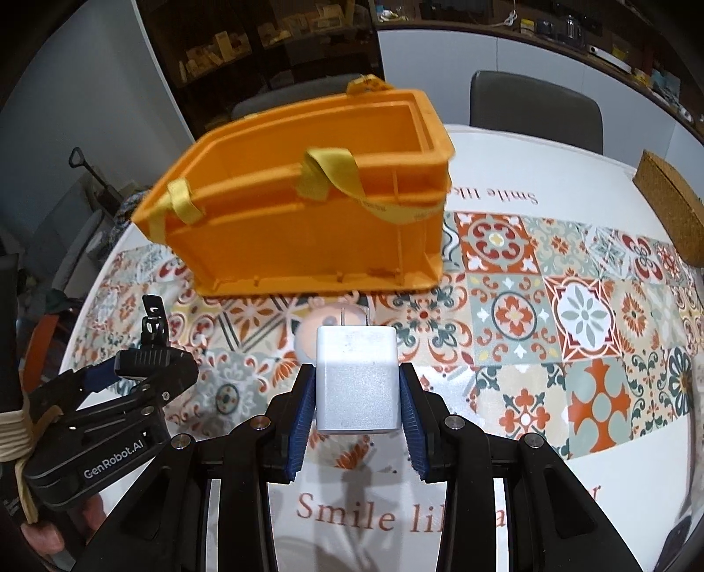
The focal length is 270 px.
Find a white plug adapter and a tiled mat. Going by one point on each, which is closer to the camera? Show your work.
White plug adapter: at (357, 374), depth ≈ 11.1 cm
Tiled mat: at (572, 308), depth ≈ 22.2 cm
Compare the depths: 11.1 < 22.2
Closer to the camera: white plug adapter
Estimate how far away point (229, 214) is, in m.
0.191
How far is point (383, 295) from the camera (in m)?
0.270
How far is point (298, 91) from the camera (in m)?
0.496
